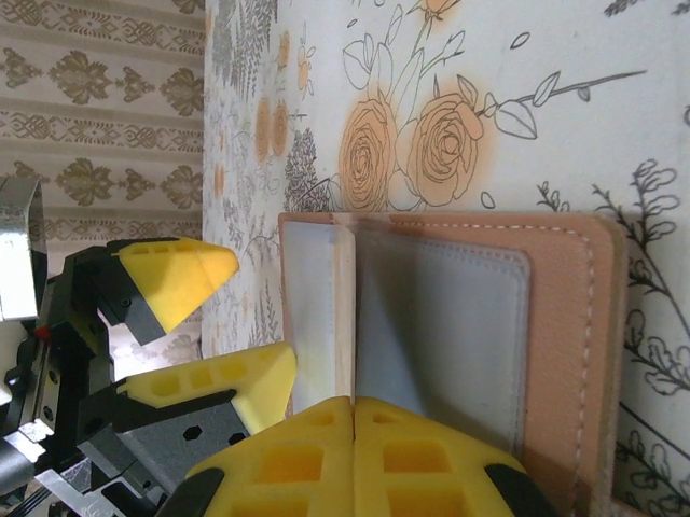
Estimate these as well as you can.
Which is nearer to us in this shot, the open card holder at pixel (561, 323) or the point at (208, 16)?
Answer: open card holder at pixel (561, 323)
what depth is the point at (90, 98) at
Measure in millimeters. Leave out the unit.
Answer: 582
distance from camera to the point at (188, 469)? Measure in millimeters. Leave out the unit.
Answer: 143
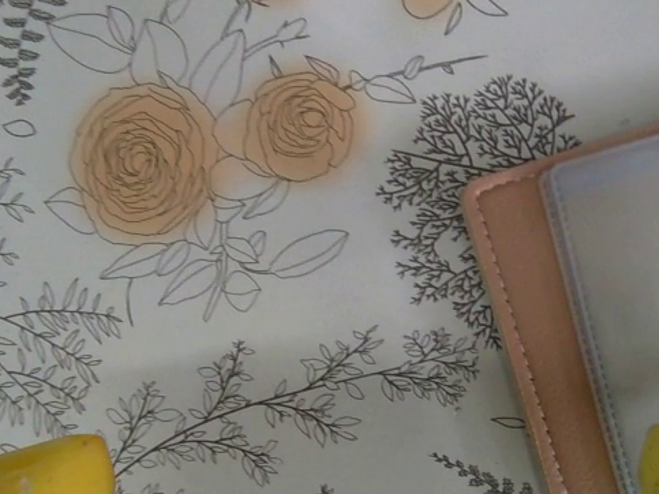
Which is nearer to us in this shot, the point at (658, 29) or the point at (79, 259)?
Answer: point at (658, 29)
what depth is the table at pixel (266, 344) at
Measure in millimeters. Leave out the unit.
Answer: 130
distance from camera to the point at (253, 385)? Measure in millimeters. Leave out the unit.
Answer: 130
